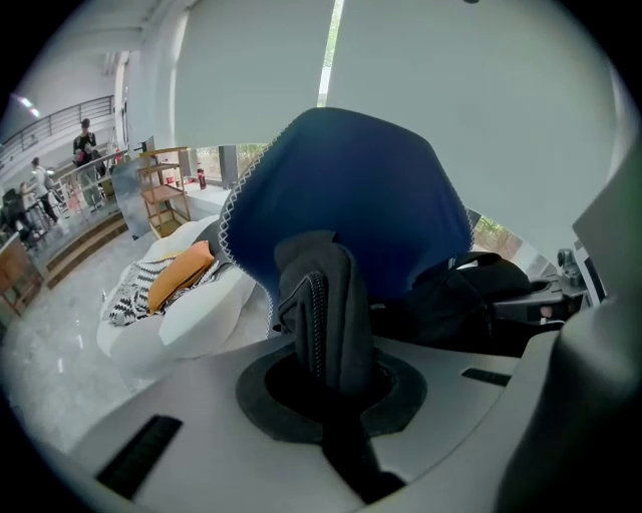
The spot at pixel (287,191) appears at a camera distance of 198 mm.
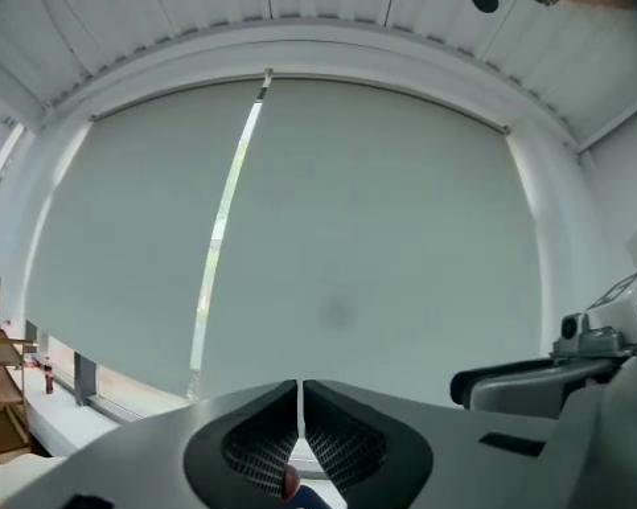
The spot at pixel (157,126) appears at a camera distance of 949 mm.
